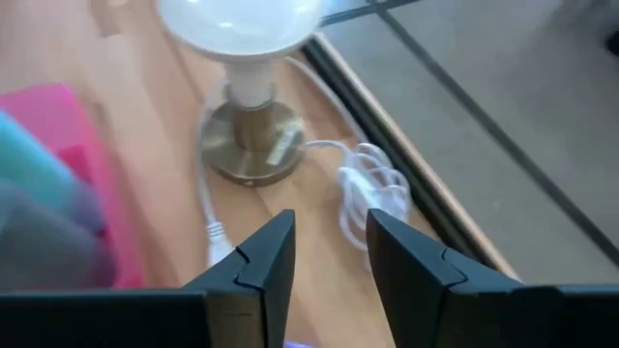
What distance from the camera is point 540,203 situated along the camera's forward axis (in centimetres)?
134.1

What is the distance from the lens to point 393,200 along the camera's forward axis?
0.269 meters

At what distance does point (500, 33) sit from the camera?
1.878 metres

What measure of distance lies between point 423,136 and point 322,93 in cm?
120.5

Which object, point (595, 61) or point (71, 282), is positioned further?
point (595, 61)

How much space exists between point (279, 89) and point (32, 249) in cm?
26.7

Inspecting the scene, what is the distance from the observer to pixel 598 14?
6.775ft

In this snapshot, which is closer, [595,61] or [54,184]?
[54,184]

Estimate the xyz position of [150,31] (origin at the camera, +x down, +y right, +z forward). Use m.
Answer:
(-0.171, -0.192, 0.382)

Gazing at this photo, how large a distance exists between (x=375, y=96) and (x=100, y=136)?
4.529 feet

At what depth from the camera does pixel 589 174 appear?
56.81 inches

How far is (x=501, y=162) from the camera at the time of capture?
4.666 ft

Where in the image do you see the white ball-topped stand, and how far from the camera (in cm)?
(241, 19), 16.2 cm

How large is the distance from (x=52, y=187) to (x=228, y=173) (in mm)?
127

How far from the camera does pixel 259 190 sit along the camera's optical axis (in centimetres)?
29.7

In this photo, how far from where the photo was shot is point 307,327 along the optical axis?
0.806 ft

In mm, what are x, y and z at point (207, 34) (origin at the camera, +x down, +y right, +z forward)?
(-70, -51, 160)

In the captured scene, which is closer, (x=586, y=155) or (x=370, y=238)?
(x=370, y=238)
